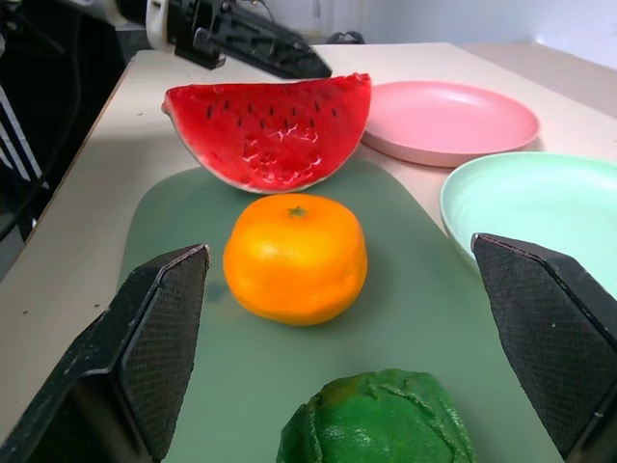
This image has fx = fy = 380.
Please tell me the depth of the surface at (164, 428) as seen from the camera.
70 mm
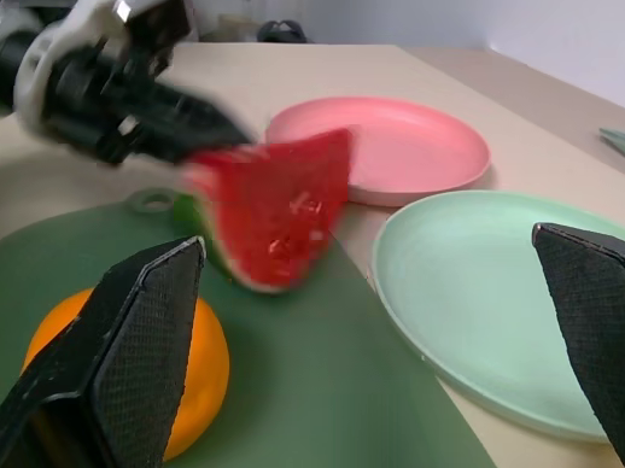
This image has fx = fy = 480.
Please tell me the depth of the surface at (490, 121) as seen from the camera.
555 mm
